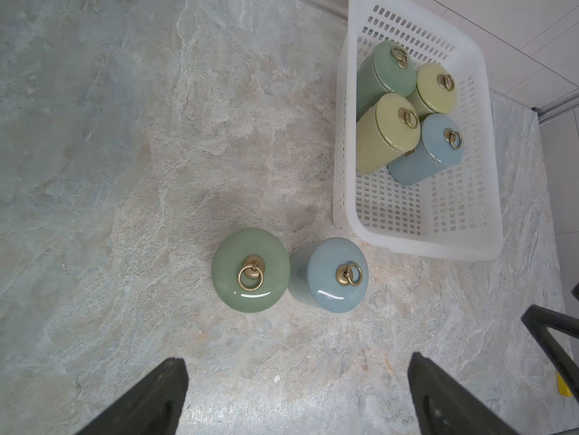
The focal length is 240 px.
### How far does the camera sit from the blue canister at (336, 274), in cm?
26.0 cm

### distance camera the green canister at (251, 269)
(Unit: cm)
22.8 cm

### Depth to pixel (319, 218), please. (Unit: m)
0.366 m

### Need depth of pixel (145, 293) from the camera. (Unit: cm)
28.0 cm

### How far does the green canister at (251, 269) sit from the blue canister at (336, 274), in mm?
93 mm

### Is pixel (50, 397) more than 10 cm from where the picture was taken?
Yes

